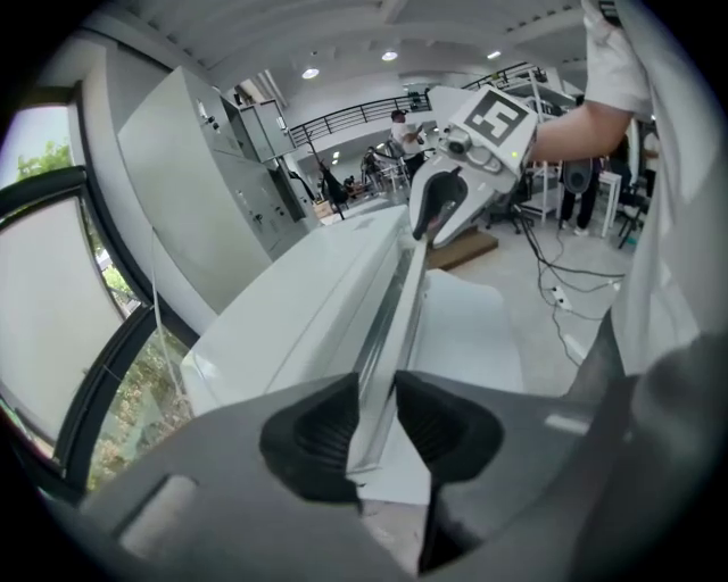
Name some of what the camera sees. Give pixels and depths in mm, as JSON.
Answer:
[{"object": "handle bar", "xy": [404, 313], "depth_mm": 138}]

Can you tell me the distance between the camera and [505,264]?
137.8cm

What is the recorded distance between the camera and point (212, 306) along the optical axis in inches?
24.35

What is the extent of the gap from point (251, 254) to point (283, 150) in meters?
0.785

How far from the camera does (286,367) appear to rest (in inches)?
4.42

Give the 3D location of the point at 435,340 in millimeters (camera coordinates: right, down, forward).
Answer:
(141, 117, 366)

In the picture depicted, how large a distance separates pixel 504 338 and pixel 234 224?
2.797ft

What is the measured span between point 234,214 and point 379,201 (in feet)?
13.761

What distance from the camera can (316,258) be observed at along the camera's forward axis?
211 mm

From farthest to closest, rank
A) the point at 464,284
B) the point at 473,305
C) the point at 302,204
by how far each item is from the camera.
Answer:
the point at 302,204 → the point at 464,284 → the point at 473,305

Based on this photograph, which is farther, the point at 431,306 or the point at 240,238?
the point at 240,238

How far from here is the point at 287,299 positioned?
0.521ft

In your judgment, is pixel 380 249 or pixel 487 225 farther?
pixel 487 225

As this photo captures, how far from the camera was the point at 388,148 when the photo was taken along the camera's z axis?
2.333m

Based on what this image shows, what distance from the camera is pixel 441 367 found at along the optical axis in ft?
1.026

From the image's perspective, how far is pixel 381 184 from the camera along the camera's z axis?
4.790 meters

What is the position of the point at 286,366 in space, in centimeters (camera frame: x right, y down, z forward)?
(-6.4, 5.8, 11.3)

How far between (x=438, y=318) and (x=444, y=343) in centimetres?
7.3
